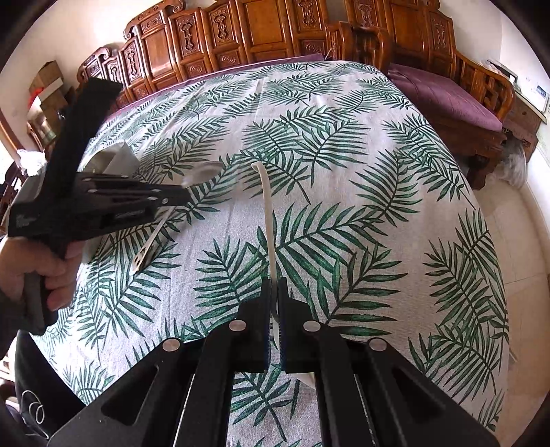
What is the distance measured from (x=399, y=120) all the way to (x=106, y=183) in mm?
396

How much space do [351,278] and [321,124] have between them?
0.219 metres

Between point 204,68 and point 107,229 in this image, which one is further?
point 204,68

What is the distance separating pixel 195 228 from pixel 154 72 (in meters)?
1.470

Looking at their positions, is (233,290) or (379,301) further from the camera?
(233,290)

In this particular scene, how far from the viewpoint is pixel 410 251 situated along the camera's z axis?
0.516 feet

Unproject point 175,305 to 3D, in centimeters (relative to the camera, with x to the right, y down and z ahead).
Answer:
(-8.8, 6.6, 16.8)

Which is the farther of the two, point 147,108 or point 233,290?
point 147,108

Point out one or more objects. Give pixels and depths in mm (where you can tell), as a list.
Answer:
- metal spoon [203,174]: 230 mm
- purple cushion [443,93]
- white plastic utensil [267,210]

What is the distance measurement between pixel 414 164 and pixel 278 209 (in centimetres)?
17.8

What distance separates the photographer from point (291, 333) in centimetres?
7.9

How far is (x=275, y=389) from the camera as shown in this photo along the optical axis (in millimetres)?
122

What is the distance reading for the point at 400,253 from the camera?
159mm

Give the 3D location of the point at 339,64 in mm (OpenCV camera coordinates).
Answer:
(179, -459, 424)

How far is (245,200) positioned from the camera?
8.45 inches

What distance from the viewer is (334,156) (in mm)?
230

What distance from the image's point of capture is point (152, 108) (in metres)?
0.478

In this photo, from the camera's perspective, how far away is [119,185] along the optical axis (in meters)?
0.168
